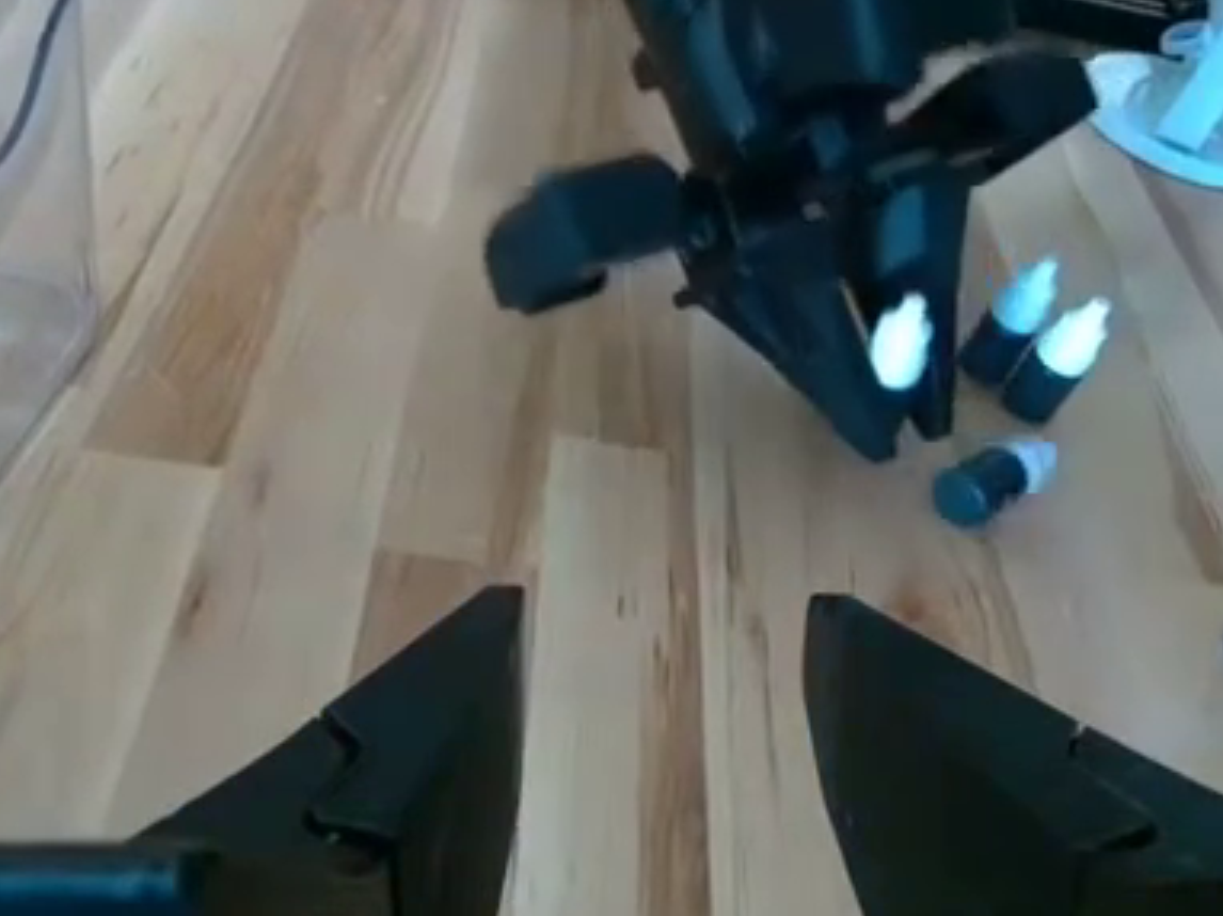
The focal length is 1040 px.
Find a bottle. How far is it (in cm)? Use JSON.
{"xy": [1054, 363], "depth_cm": 34.0}
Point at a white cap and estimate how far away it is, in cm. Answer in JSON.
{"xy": [898, 347], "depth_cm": 29.5}
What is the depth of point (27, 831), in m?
0.21
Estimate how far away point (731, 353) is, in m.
0.35
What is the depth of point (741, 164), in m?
0.28
